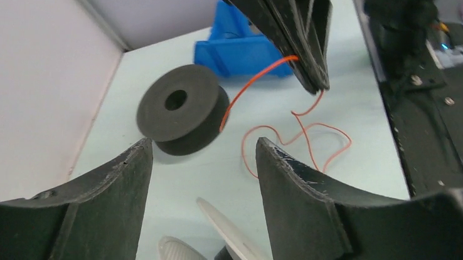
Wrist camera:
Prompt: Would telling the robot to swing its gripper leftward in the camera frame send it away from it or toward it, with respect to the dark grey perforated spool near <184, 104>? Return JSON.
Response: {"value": "toward it"}

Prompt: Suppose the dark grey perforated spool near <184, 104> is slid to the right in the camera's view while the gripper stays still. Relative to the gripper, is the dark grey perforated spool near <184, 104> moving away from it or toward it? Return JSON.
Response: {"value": "toward it"}

